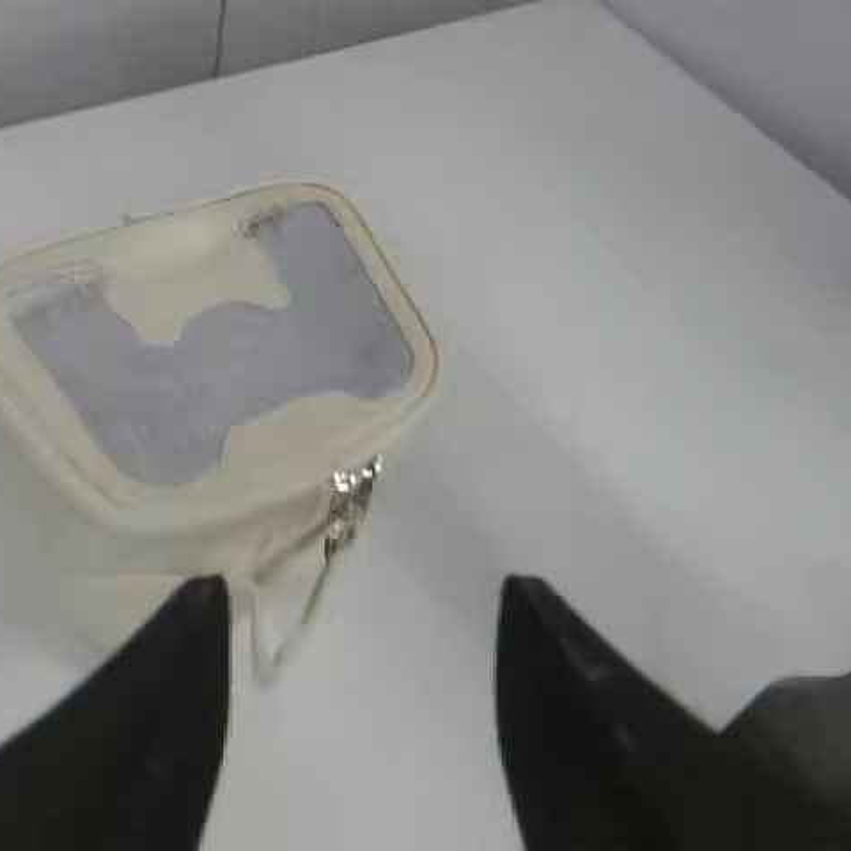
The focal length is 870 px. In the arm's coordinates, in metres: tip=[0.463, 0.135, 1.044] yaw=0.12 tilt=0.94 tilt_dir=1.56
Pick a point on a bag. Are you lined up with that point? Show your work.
Bag: pixel (192, 385)
Where the gripper would land if lowered straight down: (220, 847)
Gap right in the image ~ -0.032 m
Gap up in the image ~ 0.143 m
Image right, in the arm's axes = (cos(yaw), sin(yaw)) = (cos(0.12), sin(0.12)) = (0.993, 0.120)
Image up, in the arm's axes = (-sin(yaw), cos(yaw)) = (-0.120, 0.993)
Move = gap right * image right + gap up * image up = -0.032 * (0.993, 0.120) + 0.143 * (-0.120, 0.993) = (-0.049, 0.138) m
New position = tip + move = (0.463, 0.135) + (-0.049, 0.138) = (0.414, 0.273) m
Distance to move = sqrt((-0.049)**2 + 0.138**2) = 0.146 m
Lined up (within 0.02 m)? 0.146 >= 0.02, so no
